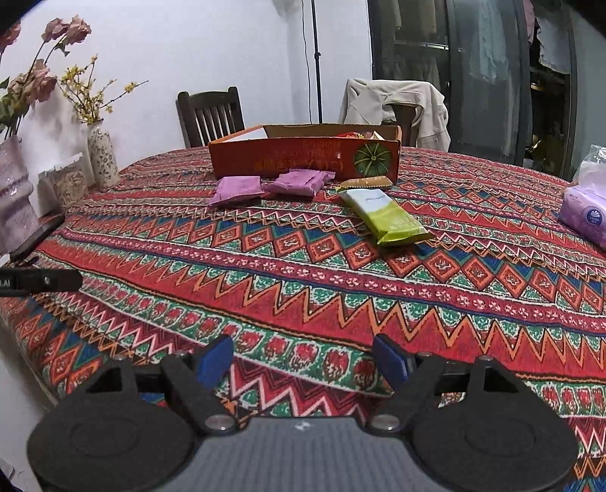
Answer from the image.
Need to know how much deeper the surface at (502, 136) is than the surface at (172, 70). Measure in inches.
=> 39.7
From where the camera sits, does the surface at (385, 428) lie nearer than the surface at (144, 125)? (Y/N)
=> Y
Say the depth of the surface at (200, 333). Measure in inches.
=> 6.9
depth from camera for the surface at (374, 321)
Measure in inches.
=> 6.9
